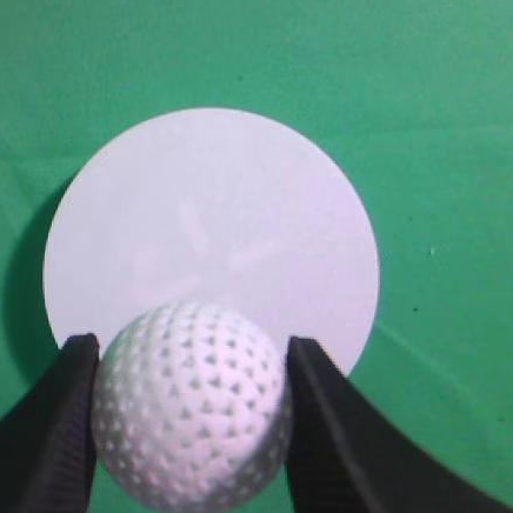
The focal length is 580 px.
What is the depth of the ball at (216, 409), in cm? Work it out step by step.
Actual size ≈ 3.5 cm
Endpoints: (93, 409), (290, 409)
Apparent size = 290 − 93 = 197 px
Distance from the camera = focal length × actual size ÷ apparent size = 580 × 3.5 ÷ 197 = 10.3 cm
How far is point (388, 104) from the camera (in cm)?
22.3
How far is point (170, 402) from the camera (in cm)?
9.7
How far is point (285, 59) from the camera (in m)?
0.229
